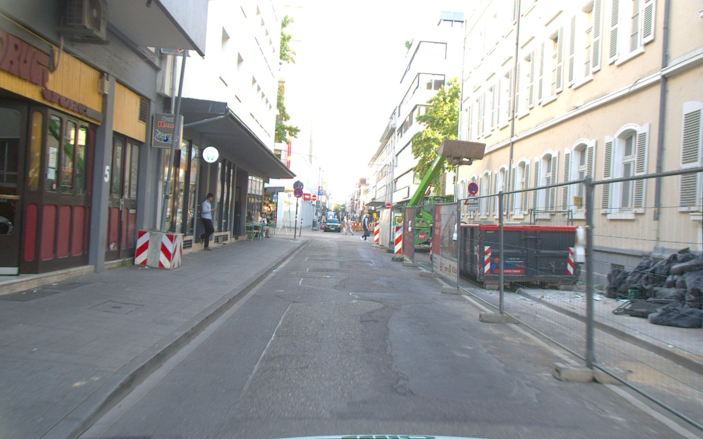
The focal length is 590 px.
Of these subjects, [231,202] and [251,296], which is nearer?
[251,296]

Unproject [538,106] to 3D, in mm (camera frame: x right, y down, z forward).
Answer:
(6743, -3884, 21964)

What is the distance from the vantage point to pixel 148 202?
13722 mm

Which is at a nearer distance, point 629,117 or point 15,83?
point 15,83

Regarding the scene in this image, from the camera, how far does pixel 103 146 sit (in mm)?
11081

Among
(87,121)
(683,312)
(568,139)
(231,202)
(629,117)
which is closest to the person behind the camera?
(683,312)

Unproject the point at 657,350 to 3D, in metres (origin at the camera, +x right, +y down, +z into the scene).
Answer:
(4.24, 1.81, 8.35)

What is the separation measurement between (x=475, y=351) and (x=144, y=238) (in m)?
8.58

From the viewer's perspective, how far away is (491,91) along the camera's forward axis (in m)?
29.8

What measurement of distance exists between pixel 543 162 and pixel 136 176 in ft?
46.5

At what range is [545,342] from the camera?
8.03 meters

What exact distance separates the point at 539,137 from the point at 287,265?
1039 cm

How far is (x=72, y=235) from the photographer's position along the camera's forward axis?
10290 mm

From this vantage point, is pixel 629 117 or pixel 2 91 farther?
pixel 629 117

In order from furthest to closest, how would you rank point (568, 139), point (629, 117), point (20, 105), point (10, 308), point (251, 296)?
point (568, 139), point (629, 117), point (251, 296), point (20, 105), point (10, 308)

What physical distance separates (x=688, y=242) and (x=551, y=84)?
1037 cm

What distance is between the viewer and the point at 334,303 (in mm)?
10707

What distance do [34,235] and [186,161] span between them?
7.98 metres

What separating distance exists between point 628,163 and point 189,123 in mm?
11776

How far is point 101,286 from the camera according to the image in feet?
31.8

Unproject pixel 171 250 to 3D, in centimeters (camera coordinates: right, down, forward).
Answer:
(-409, 73, 1302)

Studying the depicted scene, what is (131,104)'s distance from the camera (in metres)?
12.6

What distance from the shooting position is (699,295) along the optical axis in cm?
1028
